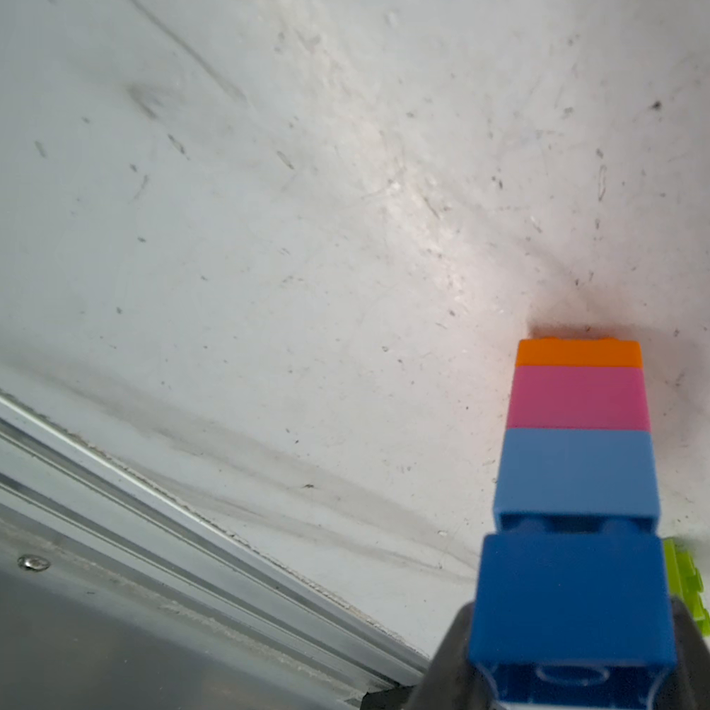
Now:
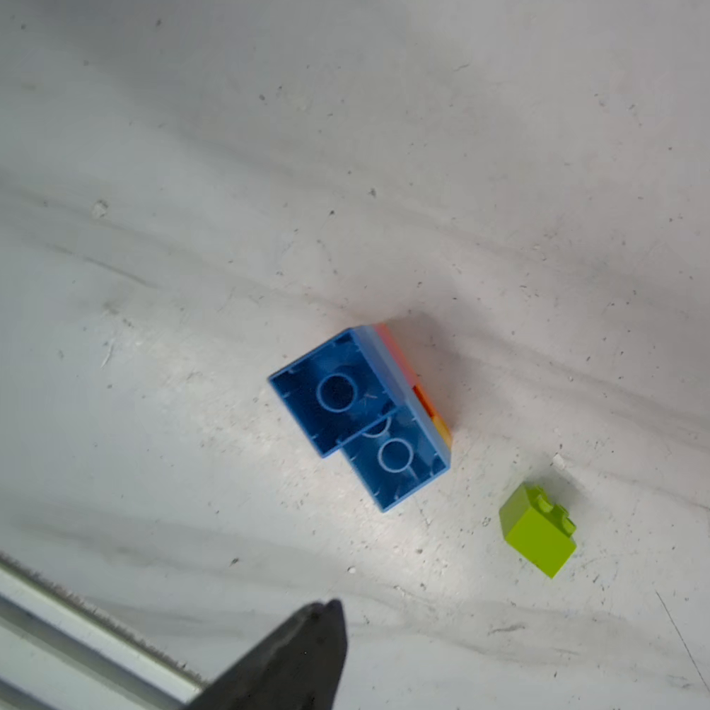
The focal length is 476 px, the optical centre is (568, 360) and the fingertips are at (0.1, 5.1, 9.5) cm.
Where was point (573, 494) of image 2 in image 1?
out of view
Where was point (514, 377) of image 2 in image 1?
out of view
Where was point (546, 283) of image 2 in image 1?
out of view
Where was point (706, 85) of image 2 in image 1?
out of view
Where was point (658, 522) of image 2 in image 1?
out of view
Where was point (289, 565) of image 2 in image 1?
[373, 508]
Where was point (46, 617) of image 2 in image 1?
[62, 451]
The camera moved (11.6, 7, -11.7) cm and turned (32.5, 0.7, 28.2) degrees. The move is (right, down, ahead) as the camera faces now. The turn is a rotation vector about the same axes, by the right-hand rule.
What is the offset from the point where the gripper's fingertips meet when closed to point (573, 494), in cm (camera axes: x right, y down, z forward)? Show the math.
In image 1: out of view, so can't triangulate
Depth by eye ≈ 25.9 cm
Right of the camera ≈ 0.2 cm
Down from the camera ≈ 6.8 cm
From the fingertips = (right, down, depth) − fingertips = (0.2, 6.8, 25.9) − (0.1, 5.1, 9.5) = (0.1, 1.7, 16.4) cm
Between the fingers? no
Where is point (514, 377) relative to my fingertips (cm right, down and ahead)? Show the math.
In image 1: out of view, so can't triangulate
Depth by eye ≈ 24.7 cm
Right of the camera = (x − centre x) × depth ÷ focal length = (514 − 568) × 24.7 ÷ 476 = -2.8 cm
Down from the camera = (y − centre y) × depth ÷ focal length = (377 − 360) × 24.7 ÷ 476 = 0.9 cm
From the fingertips = (right, down, depth) − fingertips = (-2.8, 0.9, 24.7) − (0.1, 5.1, 9.5) = (-2.9, -4.2, 15.2) cm
Between the fingers? no
